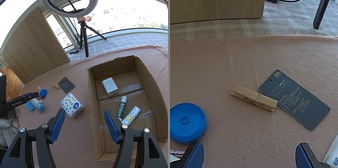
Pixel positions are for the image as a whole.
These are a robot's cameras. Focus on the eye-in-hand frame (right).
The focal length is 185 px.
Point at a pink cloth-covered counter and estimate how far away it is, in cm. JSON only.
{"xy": [263, 58], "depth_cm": 27.1}
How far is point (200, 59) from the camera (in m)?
0.254
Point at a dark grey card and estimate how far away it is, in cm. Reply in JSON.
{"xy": [293, 99], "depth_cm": 24.3}
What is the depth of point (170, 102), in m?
0.216
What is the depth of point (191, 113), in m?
0.200
